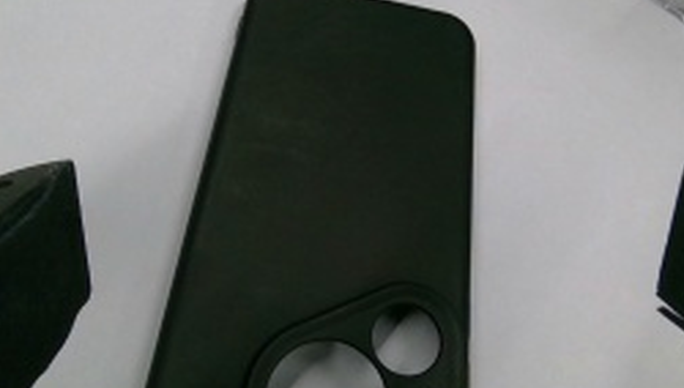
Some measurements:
Question: is the case at (332,225) further away than 9 cm from cam
Answer: Yep

Question: is the spot at pixel (129,211) further away than 30 cm from cam
Answer: Nope

Question: is the spot at pixel (4,326) further away than 5 cm from cam
Answer: Yep

Question: is the spot at pixel (400,58) further away than 30 cm from cam
Answer: Nope

Question: is the spot at pixel (403,99) further away than 7 cm from cam
Answer: Yep

Question: is the spot at pixel (168,260) further away than 9 cm from cam
Answer: Yep

